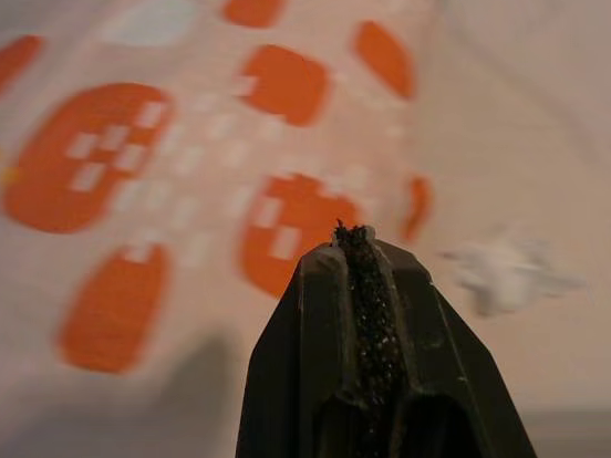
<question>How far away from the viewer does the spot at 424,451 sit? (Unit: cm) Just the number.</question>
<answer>6.5</answer>
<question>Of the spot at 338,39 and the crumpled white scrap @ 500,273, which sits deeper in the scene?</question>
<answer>crumpled white scrap @ 500,273</answer>
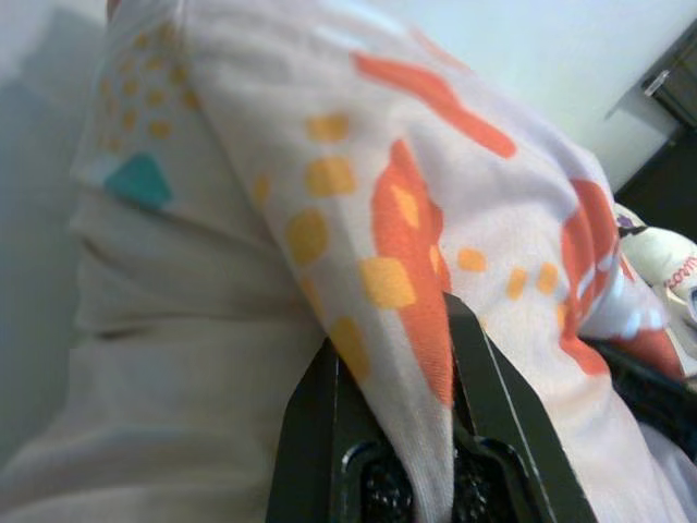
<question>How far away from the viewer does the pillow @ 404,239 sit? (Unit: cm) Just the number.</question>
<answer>7.1</answer>
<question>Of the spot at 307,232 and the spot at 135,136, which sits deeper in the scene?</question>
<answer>spot at 135,136</answer>
